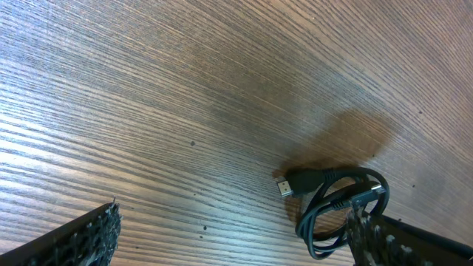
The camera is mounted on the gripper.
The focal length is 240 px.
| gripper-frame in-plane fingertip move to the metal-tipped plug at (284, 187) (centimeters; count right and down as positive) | [4, 6] |
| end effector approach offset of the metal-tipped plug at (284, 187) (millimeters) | 99 |
